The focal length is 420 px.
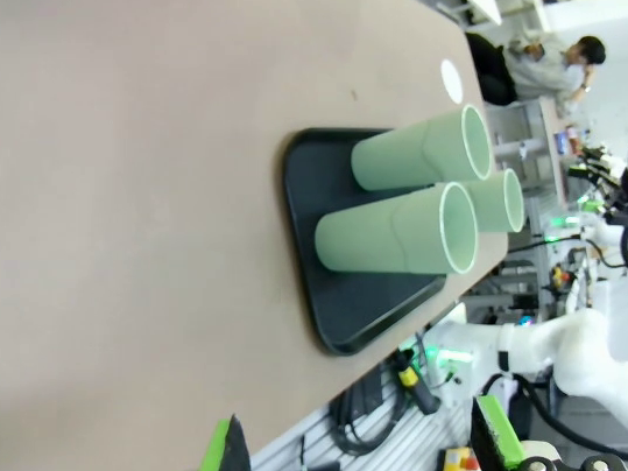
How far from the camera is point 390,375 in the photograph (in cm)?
79.6

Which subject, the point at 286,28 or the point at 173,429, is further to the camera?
the point at 286,28

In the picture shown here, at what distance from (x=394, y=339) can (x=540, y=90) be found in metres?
2.342

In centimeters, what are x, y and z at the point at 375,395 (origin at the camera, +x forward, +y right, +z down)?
(74.0, 11.2, 29.5)

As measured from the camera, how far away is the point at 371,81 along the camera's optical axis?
0.594 m

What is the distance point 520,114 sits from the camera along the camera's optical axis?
13.023ft

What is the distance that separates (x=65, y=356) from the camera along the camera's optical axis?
26.2 centimetres

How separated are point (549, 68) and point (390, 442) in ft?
7.571

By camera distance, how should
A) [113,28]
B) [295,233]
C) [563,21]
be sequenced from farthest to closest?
[563,21] → [295,233] → [113,28]

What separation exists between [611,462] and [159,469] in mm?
331

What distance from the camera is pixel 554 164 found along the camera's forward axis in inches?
72.22

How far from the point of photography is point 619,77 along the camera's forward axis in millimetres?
3576

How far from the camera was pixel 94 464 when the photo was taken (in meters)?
0.260

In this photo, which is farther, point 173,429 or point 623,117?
point 623,117

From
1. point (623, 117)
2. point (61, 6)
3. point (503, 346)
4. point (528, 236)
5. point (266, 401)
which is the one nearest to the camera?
point (61, 6)

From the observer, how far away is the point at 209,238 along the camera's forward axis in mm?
369

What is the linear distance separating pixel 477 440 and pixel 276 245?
33.0 cm

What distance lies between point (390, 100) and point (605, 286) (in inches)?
83.29

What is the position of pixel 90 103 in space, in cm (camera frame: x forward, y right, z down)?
(29.2, -17.7, -10.5)

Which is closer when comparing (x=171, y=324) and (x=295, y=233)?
(x=171, y=324)

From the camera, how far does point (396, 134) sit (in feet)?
1.591

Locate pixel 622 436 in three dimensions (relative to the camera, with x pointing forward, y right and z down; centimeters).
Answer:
(275.2, 274.9, 177.5)

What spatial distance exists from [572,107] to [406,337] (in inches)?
90.91
